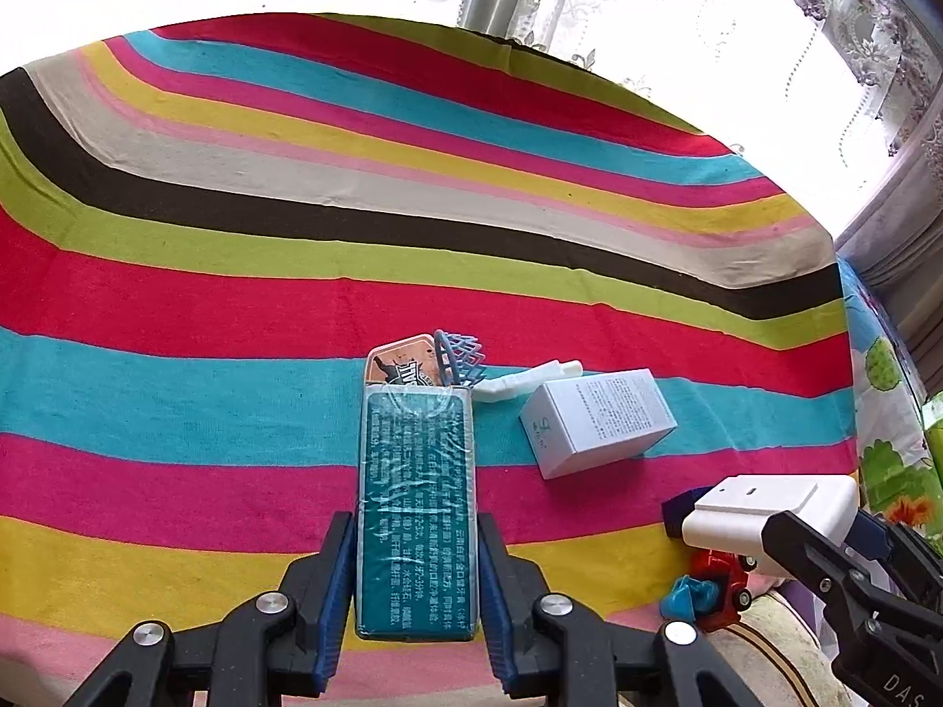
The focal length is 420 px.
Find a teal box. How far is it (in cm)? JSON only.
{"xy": [416, 465], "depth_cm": 10.8}
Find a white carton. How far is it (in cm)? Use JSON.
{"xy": [595, 419], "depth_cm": 20.1}
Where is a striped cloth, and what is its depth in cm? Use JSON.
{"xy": [187, 227], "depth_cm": 24.9}
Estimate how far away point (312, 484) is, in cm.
19.5
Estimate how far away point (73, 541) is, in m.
0.141
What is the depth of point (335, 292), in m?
0.261
